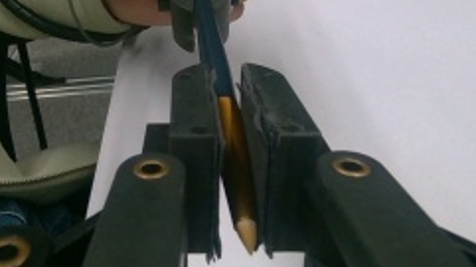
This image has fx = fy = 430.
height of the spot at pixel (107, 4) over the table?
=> 5.4 centimeters
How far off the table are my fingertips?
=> 12.5 centimeters
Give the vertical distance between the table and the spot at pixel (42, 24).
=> 3.5 centimeters
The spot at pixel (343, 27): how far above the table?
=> 0.0 centimeters
